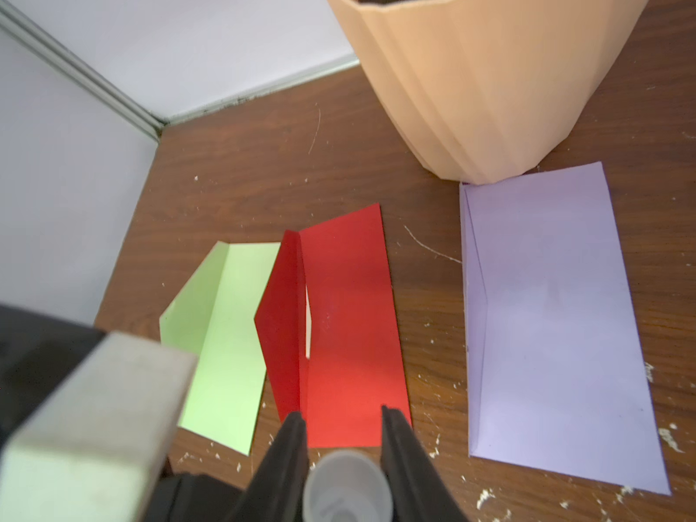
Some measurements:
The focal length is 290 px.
If this image were projected onto a thin translucent screen, which side of the green envelope near <226, 342> would the red envelope near <350, 324> seem to be on, left or right, to someone standing beside the projector?
Right.

On which side of the lilac envelope near <548, 324>, right or left as the camera sees it, should a brace go so it doesn't tip when the gripper pulls it sideways?
Left.

Using a depth slice that isolates whichever of the lilac envelope near <548, 324> and the green envelope near <226, 342> is nearer, would the slice exclude the green envelope near <226, 342>?
Yes.

After a 90-degree counterclockwise rotation of the image, is the lilac envelope near <548, 324> positioned above or below the green envelope near <226, 342>?
Above.

Flicking between left and right images of a stereo camera here, which would appear to jump more: the lilac envelope near <548, 324> or the green envelope near <226, 342>?
The lilac envelope.

